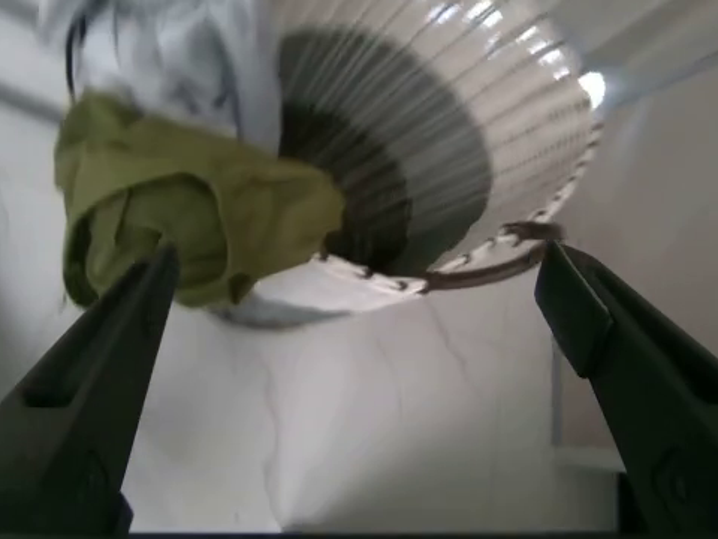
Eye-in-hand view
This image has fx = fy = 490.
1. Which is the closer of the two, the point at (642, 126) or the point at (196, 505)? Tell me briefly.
That would be the point at (196, 505).
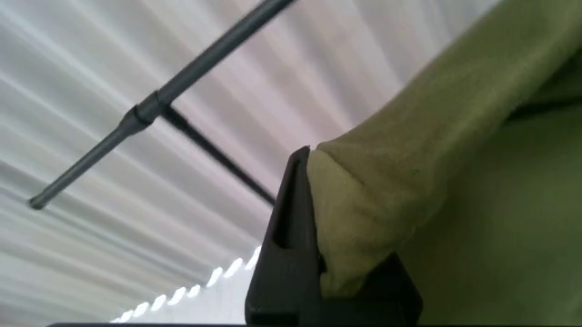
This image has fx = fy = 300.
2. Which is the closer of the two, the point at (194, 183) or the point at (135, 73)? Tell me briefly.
That would be the point at (135, 73).
